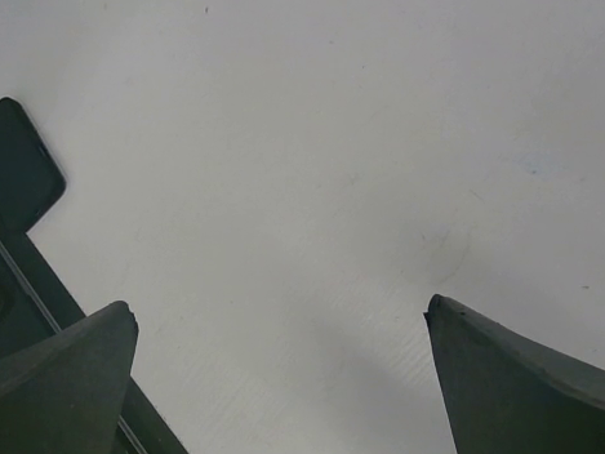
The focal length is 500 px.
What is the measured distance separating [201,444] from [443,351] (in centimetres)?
27.2

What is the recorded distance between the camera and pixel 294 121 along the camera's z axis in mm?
399

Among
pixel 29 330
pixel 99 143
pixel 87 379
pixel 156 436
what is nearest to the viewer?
pixel 87 379

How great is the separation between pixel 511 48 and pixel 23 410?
14.34 inches

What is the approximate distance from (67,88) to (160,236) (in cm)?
21.3

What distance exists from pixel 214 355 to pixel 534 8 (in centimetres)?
33.3

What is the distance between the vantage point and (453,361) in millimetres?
128

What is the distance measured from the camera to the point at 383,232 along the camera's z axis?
13.71 inches

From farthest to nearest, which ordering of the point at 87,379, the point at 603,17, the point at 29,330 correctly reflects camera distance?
1. the point at 29,330
2. the point at 603,17
3. the point at 87,379

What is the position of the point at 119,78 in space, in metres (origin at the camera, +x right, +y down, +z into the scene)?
(-0.177, -0.143, 0.485)

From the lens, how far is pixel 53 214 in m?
0.468

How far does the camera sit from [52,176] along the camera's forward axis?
1.536 feet

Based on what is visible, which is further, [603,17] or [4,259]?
[4,259]

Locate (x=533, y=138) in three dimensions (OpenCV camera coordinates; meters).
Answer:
(0.149, -0.057, 0.331)

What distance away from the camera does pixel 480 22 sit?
366mm

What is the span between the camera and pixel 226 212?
1.309 ft

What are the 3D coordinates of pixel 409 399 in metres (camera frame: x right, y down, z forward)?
(0.067, 0.108, 0.313)

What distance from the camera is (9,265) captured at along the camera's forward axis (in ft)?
1.552

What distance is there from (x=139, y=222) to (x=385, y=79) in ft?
0.760

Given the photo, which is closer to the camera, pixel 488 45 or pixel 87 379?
pixel 87 379

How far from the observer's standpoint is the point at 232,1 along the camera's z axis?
45.8 cm

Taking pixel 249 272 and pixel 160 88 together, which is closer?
pixel 249 272

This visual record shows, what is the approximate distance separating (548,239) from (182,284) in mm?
263
